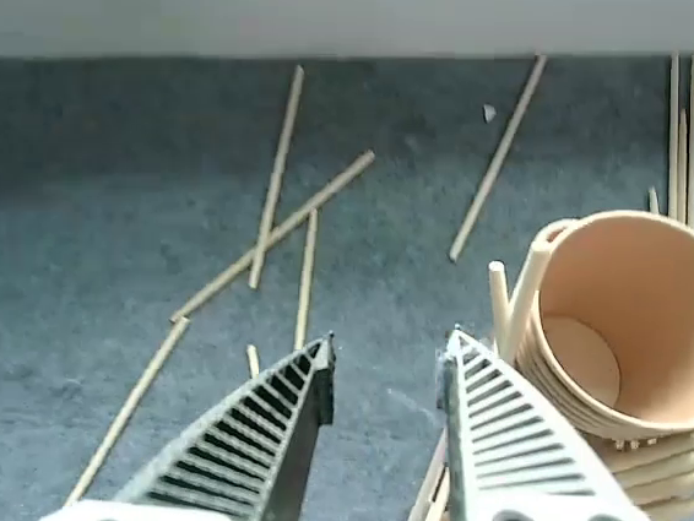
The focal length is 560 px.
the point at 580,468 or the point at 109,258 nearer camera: point at 580,468
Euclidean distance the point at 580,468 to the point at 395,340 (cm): 29.9
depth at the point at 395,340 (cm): 38.3
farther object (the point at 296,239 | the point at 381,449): point at 296,239
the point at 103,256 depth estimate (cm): 40.3
